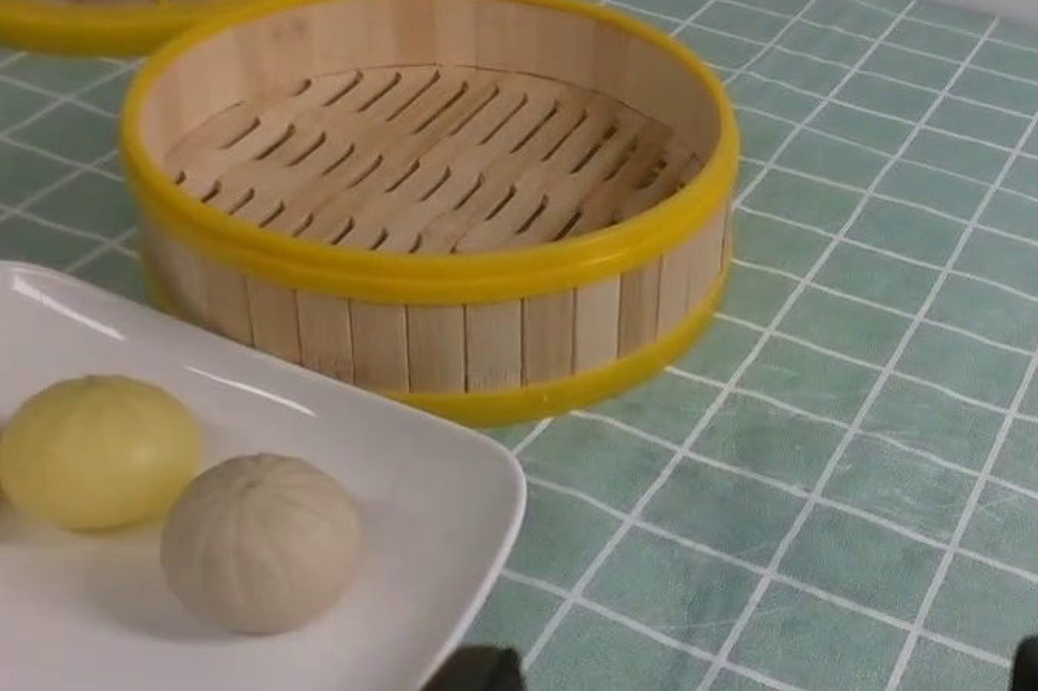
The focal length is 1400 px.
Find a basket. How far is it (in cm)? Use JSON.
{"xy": [428, 152], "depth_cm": 56.7}
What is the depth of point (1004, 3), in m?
0.78
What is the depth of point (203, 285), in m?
0.46
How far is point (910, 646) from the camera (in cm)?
41.5
